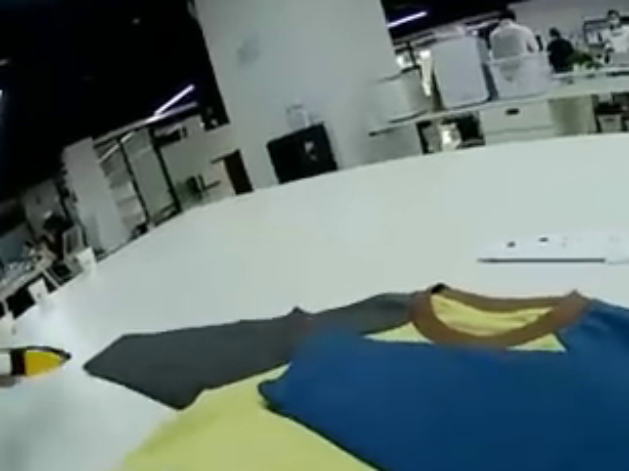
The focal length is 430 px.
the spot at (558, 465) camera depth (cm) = 15.0
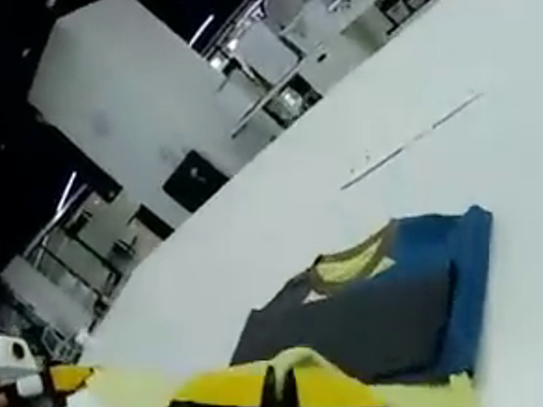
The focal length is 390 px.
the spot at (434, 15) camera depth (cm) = 88.2
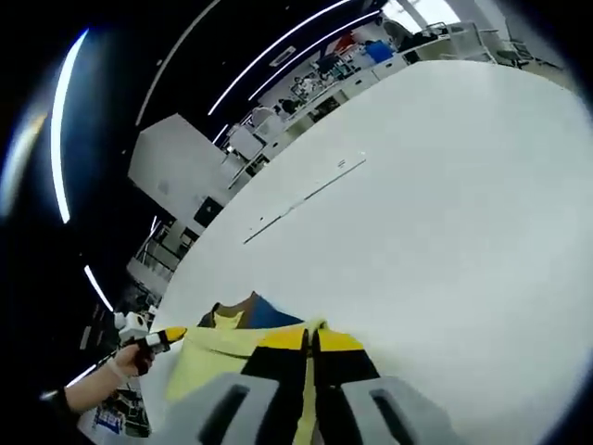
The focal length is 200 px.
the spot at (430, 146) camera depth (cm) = 17.4
